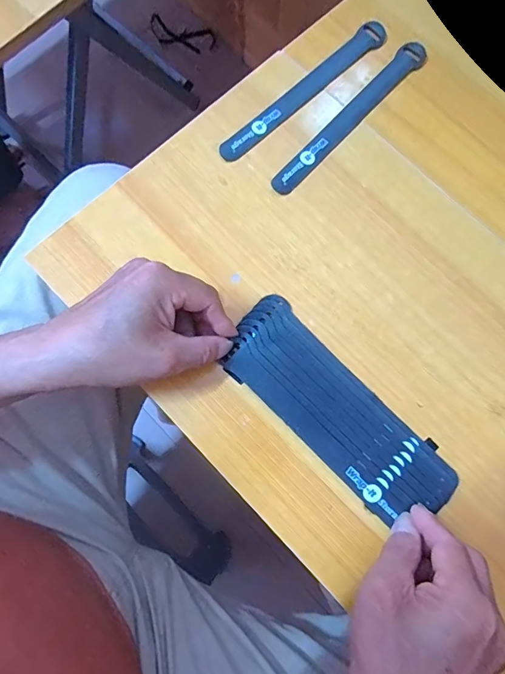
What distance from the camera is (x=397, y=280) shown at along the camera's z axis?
341 mm

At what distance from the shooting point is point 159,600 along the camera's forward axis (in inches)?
15.33

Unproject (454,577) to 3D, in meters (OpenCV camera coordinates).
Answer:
(0.114, 0.135, 0.234)

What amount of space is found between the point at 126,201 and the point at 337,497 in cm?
28.8

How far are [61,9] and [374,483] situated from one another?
0.51 metres

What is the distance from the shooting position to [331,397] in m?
0.32

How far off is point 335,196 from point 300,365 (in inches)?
5.84

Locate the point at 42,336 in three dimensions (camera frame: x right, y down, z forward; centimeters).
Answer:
(-13.2, 0.0, 26.1)

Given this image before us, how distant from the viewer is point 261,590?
71.4cm

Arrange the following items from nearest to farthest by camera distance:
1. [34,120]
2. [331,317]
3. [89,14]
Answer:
[331,317], [89,14], [34,120]

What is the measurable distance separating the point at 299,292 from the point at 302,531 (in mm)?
180

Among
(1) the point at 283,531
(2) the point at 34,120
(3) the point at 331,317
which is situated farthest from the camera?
(2) the point at 34,120

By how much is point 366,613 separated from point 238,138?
367 millimetres

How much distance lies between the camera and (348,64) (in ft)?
1.27

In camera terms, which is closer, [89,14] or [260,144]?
[260,144]

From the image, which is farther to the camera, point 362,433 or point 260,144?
point 260,144

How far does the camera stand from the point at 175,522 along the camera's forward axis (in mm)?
772

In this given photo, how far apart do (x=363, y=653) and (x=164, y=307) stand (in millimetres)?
231

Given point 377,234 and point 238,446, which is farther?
point 377,234

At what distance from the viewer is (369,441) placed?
1.018 feet

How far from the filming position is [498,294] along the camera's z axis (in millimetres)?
342

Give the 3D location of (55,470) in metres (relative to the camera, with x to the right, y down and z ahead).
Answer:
(-0.180, 0.122, 0.380)

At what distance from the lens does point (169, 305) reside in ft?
0.88
